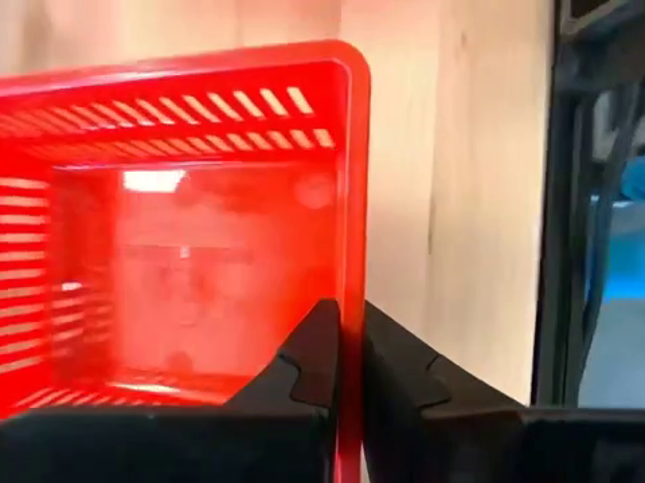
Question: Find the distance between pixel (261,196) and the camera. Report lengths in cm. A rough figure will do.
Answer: 16

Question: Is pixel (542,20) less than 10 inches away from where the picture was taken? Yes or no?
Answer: Yes

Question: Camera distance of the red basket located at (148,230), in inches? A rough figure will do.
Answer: 7

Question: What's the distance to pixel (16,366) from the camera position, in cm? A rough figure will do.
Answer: 16

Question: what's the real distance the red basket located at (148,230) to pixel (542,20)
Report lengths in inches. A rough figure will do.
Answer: 8

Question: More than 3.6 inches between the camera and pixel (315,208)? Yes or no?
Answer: Yes

